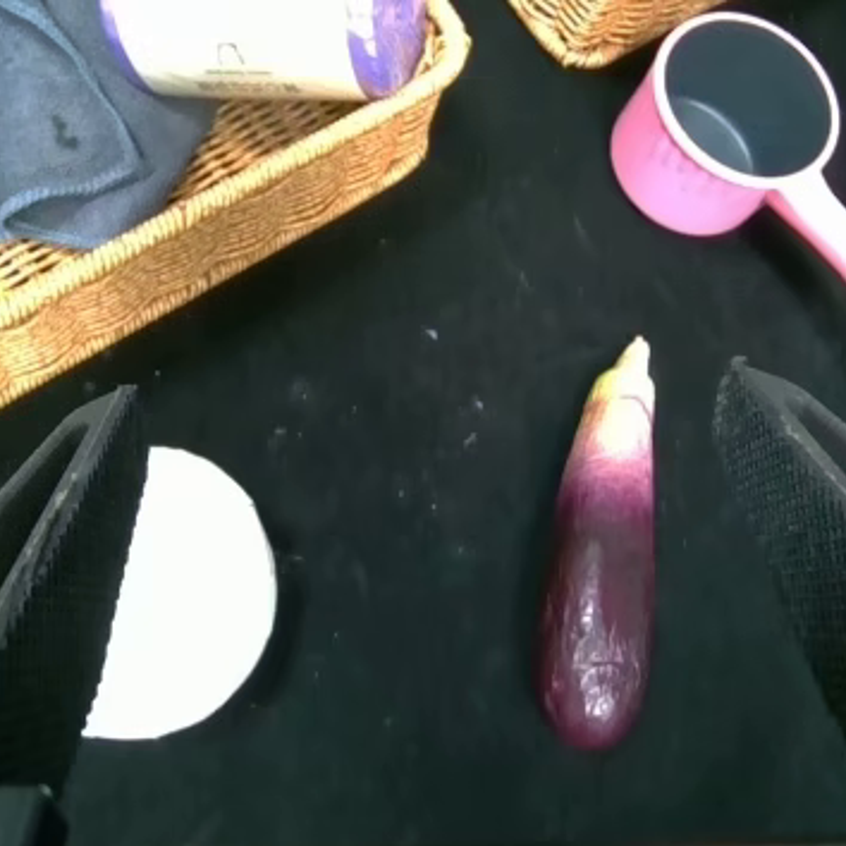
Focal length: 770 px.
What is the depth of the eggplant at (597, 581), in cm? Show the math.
Actual size ≈ 14.4 cm
Opposite edges: (597, 381), (597, 749)
Apparent size = 749 - 381 = 368 px
Distance from the camera = focal length * actual size / apparent size = 770 * 14.4 / 368 = 30.1 cm
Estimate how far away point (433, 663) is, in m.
0.300
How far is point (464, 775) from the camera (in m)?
0.291
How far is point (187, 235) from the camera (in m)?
0.274
